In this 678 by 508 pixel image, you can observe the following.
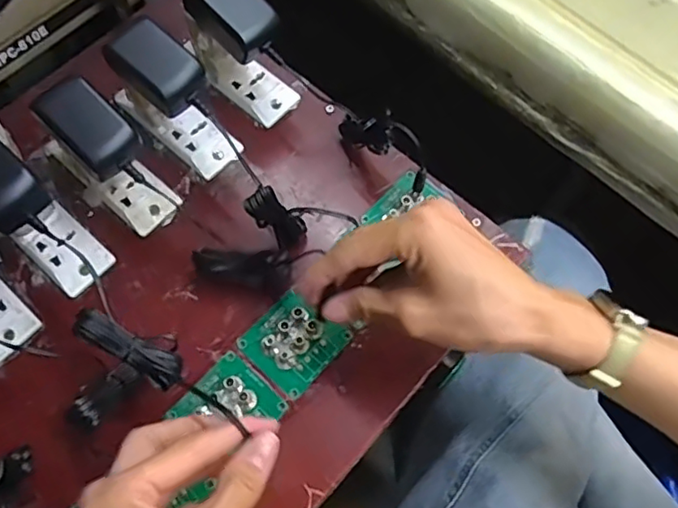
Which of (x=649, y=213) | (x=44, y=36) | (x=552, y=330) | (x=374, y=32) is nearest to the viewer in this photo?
(x=552, y=330)

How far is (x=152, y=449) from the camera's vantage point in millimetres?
340

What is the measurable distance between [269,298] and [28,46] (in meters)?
0.31

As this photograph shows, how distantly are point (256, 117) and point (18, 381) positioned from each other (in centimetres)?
28.1

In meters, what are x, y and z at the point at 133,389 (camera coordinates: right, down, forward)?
(-0.145, 0.096, 0.424)

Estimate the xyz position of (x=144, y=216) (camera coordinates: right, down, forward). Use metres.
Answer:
(-0.156, -0.030, 0.481)

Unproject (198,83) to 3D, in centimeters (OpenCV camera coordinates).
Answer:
(-10.3, -12.5, 43.7)

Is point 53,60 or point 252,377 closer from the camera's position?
point 252,377

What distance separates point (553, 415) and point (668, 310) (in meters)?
0.15

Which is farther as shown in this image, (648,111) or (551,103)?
(551,103)

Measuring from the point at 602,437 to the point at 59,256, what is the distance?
0.49m

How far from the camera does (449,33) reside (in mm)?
542

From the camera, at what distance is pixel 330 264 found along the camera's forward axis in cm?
35.8

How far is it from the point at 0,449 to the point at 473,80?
0.48m

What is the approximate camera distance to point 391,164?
0.51 meters

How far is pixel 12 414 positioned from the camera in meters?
0.42

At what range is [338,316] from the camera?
381mm

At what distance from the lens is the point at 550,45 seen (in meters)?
0.48

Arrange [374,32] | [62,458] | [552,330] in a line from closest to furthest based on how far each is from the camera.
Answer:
[552,330] → [62,458] → [374,32]

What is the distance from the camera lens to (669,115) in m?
0.45

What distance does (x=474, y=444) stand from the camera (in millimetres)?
486

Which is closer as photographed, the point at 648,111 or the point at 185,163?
the point at 648,111

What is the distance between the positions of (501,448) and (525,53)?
1.072 ft
